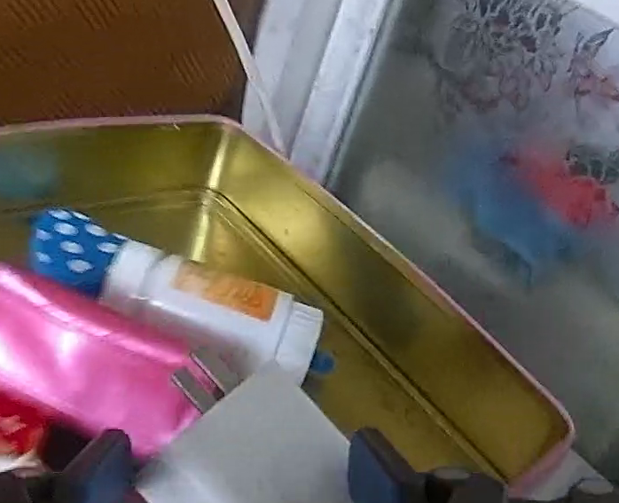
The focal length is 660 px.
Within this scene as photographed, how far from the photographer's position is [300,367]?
30.8cm

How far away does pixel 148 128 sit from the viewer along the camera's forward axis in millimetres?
406

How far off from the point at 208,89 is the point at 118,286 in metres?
0.27

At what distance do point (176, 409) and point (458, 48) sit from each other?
383 millimetres

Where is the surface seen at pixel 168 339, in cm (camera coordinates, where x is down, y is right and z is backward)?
(3.3, -5.3, -24.4)

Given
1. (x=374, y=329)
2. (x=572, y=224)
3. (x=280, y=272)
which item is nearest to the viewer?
(x=374, y=329)

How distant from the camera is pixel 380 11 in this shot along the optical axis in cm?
52.8

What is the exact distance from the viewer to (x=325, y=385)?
35.4cm

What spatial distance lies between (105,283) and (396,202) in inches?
13.25

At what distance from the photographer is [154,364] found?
24.0 cm

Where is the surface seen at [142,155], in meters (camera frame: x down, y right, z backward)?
(-0.063, -0.107, -0.417)

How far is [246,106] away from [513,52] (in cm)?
23.4

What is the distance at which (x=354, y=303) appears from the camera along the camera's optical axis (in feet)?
1.27

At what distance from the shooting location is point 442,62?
51.6cm

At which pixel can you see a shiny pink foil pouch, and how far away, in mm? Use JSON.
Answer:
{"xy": [67, 364], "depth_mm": 236}

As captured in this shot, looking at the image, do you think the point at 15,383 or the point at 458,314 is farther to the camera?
the point at 458,314

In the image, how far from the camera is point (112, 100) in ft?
1.46

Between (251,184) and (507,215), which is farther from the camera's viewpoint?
(507,215)
